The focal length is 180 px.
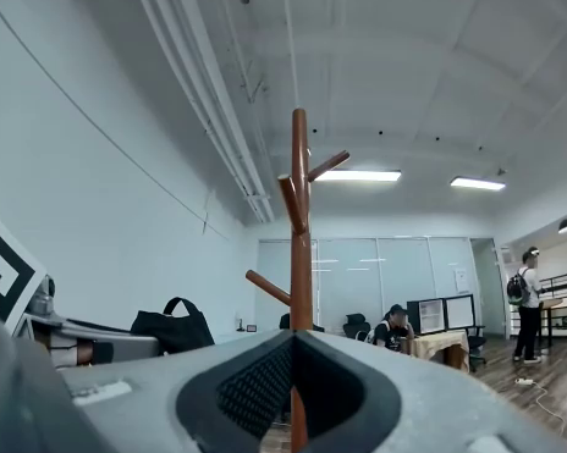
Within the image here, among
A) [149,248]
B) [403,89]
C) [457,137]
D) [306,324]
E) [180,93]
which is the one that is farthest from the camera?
[457,137]

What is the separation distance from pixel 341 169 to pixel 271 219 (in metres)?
1.480

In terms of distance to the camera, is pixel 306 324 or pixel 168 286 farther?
pixel 168 286

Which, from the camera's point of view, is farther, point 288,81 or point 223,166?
point 223,166

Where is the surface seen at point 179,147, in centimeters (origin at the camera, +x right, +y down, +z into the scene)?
(-96.7, -73.5, 153.0)

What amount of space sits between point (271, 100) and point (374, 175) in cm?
163.7

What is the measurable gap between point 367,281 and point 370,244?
635 mm

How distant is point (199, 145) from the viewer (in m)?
1.865

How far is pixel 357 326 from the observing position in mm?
2235

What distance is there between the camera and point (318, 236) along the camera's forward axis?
10.127 feet

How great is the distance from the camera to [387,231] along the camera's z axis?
297.5cm

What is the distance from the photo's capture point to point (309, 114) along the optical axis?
2306mm

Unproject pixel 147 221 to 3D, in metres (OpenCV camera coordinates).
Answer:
(-0.994, -0.044, 1.192)

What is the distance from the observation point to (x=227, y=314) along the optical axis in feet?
7.670

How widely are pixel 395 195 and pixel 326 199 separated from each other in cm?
135.7

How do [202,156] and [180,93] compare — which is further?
[202,156]

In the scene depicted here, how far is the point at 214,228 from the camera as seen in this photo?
2.186 metres

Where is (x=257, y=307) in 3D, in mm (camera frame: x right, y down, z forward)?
(-433, 1284, 2778)

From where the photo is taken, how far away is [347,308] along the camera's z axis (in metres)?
2.578

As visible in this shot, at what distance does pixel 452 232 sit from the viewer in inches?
109.98

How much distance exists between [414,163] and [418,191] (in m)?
0.766

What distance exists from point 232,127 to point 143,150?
0.718 metres

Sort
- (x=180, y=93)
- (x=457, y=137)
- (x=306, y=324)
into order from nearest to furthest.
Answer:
1. (x=306, y=324)
2. (x=180, y=93)
3. (x=457, y=137)
